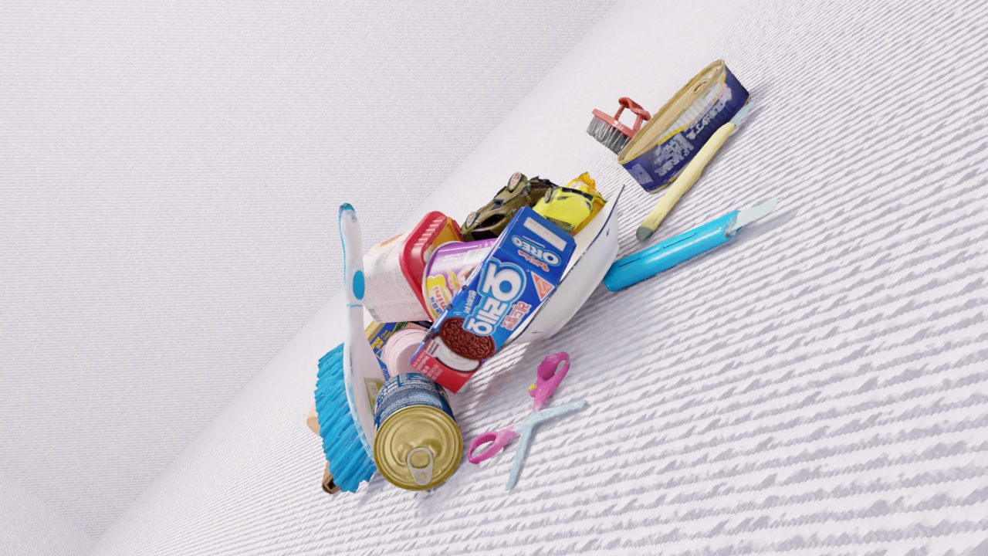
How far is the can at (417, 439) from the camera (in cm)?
64.4
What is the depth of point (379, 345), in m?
0.921
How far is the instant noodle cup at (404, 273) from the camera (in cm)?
85.1
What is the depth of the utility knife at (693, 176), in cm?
66.8
